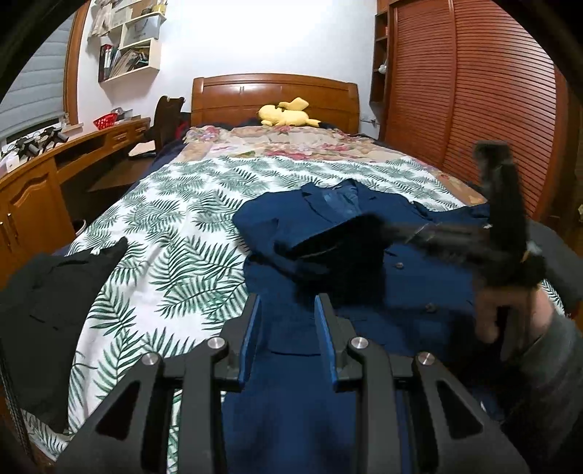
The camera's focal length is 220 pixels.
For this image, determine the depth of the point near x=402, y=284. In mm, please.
~301 mm

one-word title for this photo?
Bedroom

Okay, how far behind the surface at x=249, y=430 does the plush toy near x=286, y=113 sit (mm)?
~1365 mm

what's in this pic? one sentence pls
Dark blue clothing lies on a bed with a green and white leaf-print cover, with black gripper fingers in front, a hand holding a blurry black device on the right, and a yellow plush toy near the wooden headboard.

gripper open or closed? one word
Open

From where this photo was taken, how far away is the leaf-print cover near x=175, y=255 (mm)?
~339 mm

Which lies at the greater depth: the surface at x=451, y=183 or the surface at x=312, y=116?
The surface at x=312, y=116

